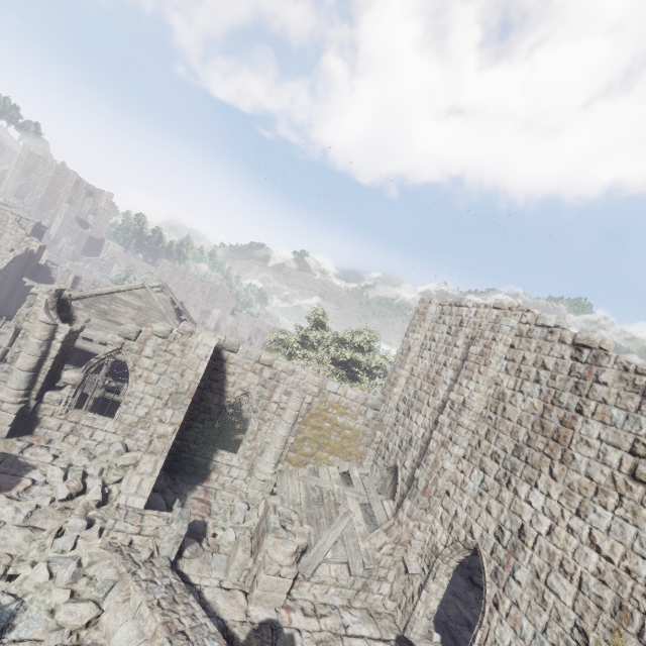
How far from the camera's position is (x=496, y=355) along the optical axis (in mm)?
11578

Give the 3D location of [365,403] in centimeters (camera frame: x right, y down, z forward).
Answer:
(215, 403, 1620)

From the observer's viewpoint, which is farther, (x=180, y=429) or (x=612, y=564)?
(x=180, y=429)

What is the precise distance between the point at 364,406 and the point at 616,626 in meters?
10.5

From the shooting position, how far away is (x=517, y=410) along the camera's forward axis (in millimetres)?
10453

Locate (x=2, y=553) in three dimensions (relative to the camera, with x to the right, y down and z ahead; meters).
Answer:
(-7.77, 5.60, 7.84)

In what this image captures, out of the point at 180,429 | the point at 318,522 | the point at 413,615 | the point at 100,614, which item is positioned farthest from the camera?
the point at 180,429

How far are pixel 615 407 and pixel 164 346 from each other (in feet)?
48.8

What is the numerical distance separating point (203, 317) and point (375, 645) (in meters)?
66.7

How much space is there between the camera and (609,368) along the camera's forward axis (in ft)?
28.3

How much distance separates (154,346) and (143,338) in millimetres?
522

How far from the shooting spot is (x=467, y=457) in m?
11.4

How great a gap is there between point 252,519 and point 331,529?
300 cm

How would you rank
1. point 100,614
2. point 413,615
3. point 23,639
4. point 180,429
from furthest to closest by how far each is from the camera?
point 180,429 > point 413,615 > point 100,614 > point 23,639

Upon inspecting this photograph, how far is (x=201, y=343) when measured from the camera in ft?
40.0

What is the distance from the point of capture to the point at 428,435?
13492 mm

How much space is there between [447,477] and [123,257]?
280 ft

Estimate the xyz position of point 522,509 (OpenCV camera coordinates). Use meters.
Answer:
(5.63, 5.26, 9.12)

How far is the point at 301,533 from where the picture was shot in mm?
10461

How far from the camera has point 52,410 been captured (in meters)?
12.4

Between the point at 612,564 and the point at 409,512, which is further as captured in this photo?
the point at 409,512

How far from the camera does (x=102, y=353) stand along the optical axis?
41.5 feet

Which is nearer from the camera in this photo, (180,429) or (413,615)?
(413,615)
